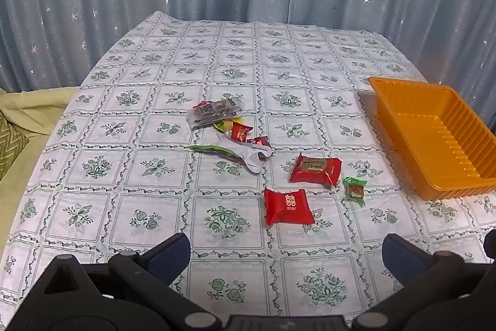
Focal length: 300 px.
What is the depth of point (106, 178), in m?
0.359
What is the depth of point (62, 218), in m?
0.302
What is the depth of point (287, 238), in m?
0.338
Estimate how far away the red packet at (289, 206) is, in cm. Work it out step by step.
Real span ~ 3.5 cm
Opposite edges: (289, 192), (289, 222)
Span in pixels = 222 - 192 = 30 px
Distance from the camera = focal length * real span / span in pixels = 300 * 3.5 / 30 = 35.0 cm
